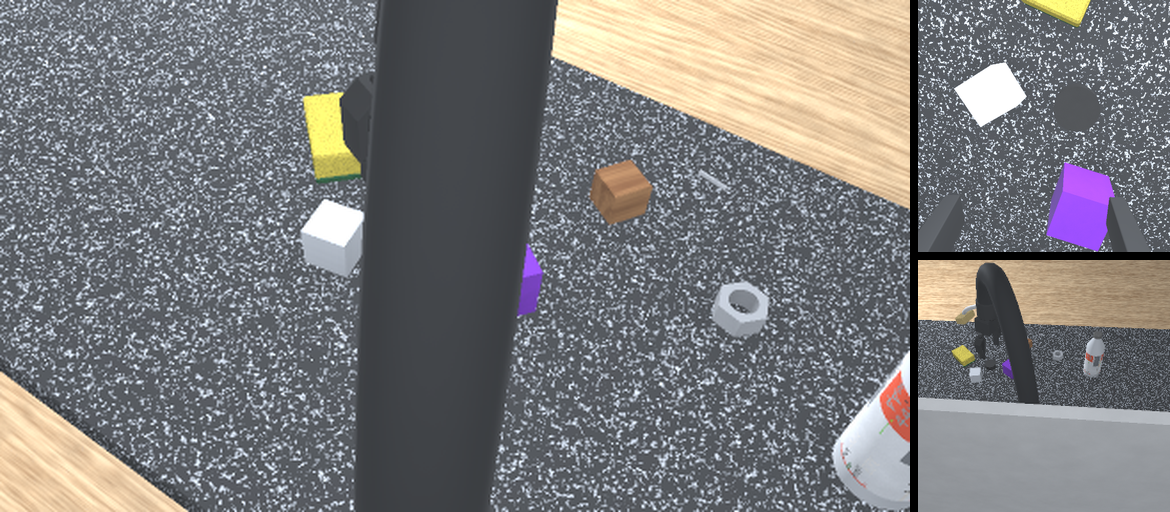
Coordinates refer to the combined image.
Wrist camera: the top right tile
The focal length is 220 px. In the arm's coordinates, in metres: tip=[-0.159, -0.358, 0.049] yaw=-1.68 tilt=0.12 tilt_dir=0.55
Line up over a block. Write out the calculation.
Block: pixel (990, 93)
Spot straight below the gripper: (1052, 133)
Offset right in the image ≈ -0.050 m
Offset up in the image ≈ 0.050 m
Image right, in the arm's axes = (cos(yaw), sin(yaw)) = (cos(-1.68), sin(-1.68)) = (-0.109, -0.994)
Image up, in the arm's axes = (-sin(yaw), cos(yaw)) = (0.994, -0.109)
Move = offset right × image right + offset up × image up = -0.050 × (-0.109, -0.994) + 0.050 × (0.994, -0.109) = (0.055, 0.044) m
Goal = tip + move = (-0.159, -0.358) + (0.055, 0.044) = (-0.104, -0.314) m
Length of the move = √(0.055² + 0.044²) = 0.070 m
Already lined up (within 0.02 m)? 0.070 ≥ 0.02, so no
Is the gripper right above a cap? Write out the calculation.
Cap: pixel (1076, 108)
Spot straight below the gripper: (1052, 133)
Offset right in the image ≈ 0.024 m
Offset up in the image ≈ 0.033 m
Image right, in the arm's axes = (cos(yaw), sin(yaw)) = (cos(-1.68), sin(-1.68)) = (-0.109, -0.994)
Image up, in the arm's axes = (-sin(yaw), cos(yaw)) = (0.994, -0.109)
Move = offset right × image right + offset up × image up = 0.024 × (-0.109, -0.994) + 0.033 × (0.994, -0.109) = (0.030, -0.027) m
Goal = tip + move = (-0.159, -0.358) + (0.030, -0.027) = (-0.129, -0.385) m
Length of the move = √(0.030² + (-0.027)²) = 0.040 m
Lined up (within 0.02 m)? 0.040 ≥ 0.02, so no
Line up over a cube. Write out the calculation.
Cube: pixel (1080, 207)
Spot straight below the gripper: (1052, 133)
Offset right in the image ≈ 0.030 m
Offset up in the image ≈ -0.049 m
Image right, in the arm's axes = (cos(yaw), sin(yaw)) = (cos(-1.68), sin(-1.68)) = (-0.109, -0.994)
Image up, in the arm's axes = (-sin(yaw), cos(yaw)) = (0.994, -0.109)
Move = offset right × image right + offset up × image up = 0.030 × (-0.109, -0.994) + (-0.049) × (0.994, -0.109) = (-0.052, -0.024) m
Goal = tip + move = (-0.159, -0.358) + (-0.052, -0.024) = (-0.211, -0.382) m
Length of the move = √((-0.052)² + (-0.024)²) = 0.057 m
Already lined up (within 0.02 m)? 0.057 ≥ 0.02, so no
